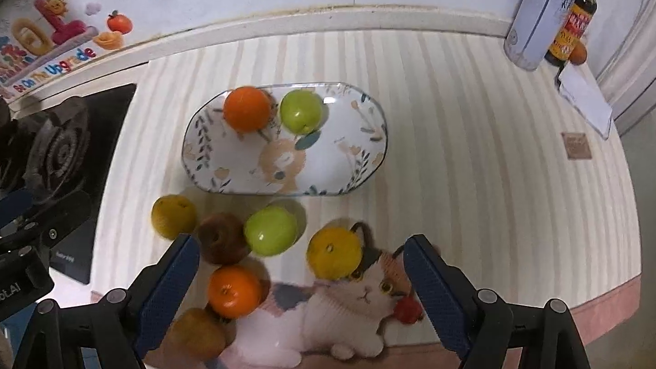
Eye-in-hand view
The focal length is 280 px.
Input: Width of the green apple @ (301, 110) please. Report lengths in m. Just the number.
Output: 0.061
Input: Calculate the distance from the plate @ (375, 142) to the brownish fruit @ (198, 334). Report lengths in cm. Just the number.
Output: 30.8
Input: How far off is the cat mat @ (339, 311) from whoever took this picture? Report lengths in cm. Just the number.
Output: 28.9
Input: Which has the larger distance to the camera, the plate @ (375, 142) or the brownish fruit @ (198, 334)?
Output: plate
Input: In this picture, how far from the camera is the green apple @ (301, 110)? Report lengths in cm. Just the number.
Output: 34.0
